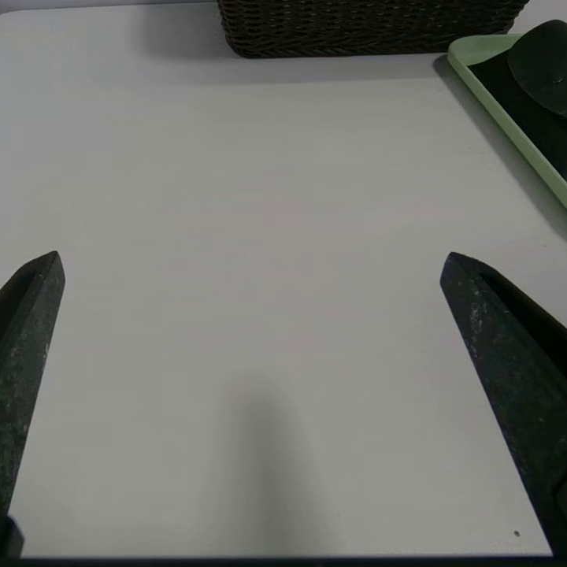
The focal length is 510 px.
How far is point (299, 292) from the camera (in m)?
0.246
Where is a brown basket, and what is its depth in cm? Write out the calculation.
Position in the image: (273, 28)
Edge pixels: (224, 28), (508, 28)
Apparent size = 508 - 224 = 284 px
True size ≈ 23.2 cm
Distance from the camera = focal length · true size / apparent size = 510 · 23.2 / 284 = 41.7 cm
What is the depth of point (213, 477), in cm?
18.5
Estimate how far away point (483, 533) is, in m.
0.167
